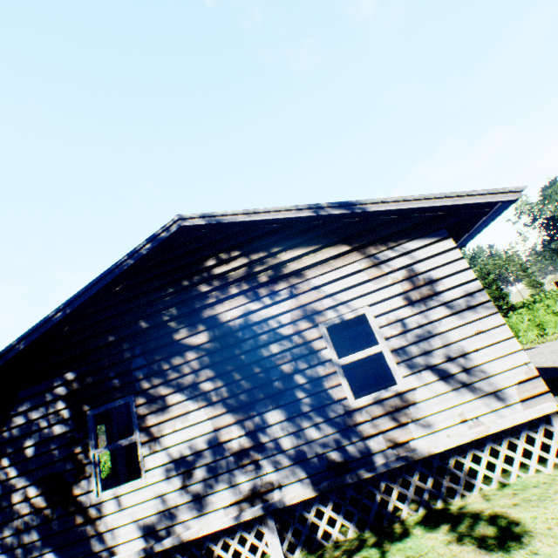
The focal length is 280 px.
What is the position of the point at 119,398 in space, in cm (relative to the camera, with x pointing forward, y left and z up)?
(566, 323, -241)

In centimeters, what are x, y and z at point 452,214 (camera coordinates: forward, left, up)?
(575, -359, 132)

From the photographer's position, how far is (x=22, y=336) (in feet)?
18.9

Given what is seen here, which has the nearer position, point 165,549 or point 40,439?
point 165,549

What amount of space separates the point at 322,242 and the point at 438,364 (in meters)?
3.16

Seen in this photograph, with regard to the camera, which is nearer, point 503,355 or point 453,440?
point 453,440

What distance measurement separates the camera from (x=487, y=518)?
3791 millimetres

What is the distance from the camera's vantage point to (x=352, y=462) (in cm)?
471

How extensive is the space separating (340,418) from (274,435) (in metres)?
1.23

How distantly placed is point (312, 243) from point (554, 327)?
102ft

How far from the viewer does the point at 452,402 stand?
4754mm

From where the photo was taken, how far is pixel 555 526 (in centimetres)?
331

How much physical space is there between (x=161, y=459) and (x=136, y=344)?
227 centimetres

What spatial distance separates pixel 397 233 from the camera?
5.82 meters

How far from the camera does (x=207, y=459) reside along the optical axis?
506cm

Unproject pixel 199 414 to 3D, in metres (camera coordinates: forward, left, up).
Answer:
(5.32, 1.52, -2.59)

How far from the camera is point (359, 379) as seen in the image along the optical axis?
560 inches

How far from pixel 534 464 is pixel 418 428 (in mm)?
1758

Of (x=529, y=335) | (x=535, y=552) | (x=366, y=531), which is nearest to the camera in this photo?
(x=535, y=552)

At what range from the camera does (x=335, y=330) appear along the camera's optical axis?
13.2 metres

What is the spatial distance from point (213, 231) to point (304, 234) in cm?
214

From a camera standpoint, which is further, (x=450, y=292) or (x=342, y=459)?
(x=450, y=292)

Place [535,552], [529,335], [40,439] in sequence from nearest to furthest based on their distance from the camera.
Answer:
[535,552] < [40,439] < [529,335]
